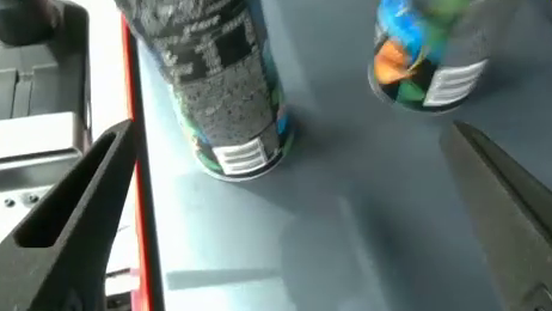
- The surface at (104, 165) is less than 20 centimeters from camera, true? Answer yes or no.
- yes
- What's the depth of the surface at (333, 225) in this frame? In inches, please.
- 8.8 inches
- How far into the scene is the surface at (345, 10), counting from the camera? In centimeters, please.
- 30.0 centimeters
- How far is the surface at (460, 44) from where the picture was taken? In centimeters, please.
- 18.7 centimeters
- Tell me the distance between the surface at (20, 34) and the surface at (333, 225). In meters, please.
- 0.470 meters
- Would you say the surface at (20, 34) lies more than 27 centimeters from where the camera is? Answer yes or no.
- yes
